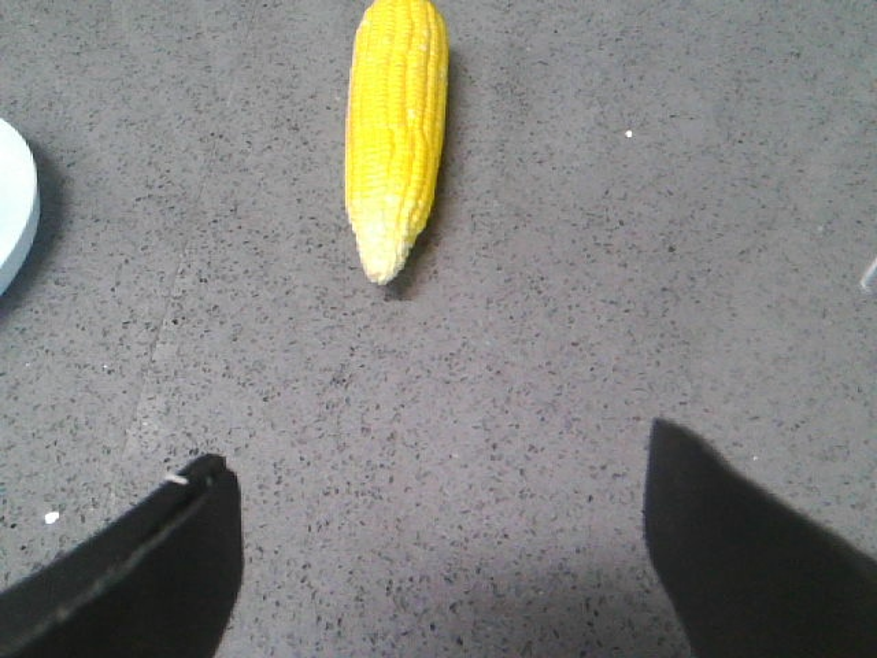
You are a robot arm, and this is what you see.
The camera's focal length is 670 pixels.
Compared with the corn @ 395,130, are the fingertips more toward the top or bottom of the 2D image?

bottom

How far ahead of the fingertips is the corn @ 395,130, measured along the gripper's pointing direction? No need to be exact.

about 0.23 m

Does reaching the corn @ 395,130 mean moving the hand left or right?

left

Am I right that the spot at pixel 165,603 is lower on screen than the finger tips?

yes

